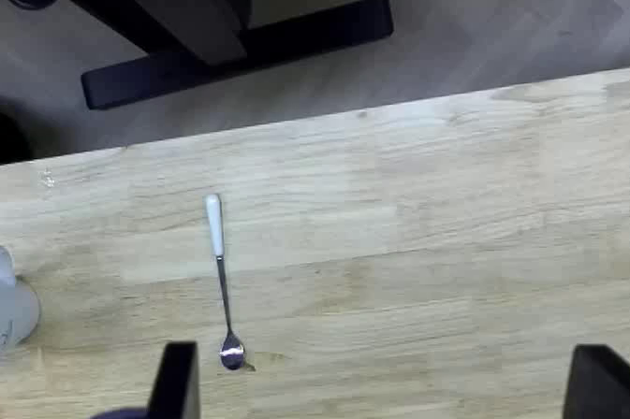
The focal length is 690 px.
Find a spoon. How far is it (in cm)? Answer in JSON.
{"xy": [231, 353], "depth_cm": 68.9}
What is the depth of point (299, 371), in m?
0.692
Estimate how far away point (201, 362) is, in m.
0.703
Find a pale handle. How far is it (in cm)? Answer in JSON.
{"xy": [211, 198], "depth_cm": 67.4}
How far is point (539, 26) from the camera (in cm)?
126.1
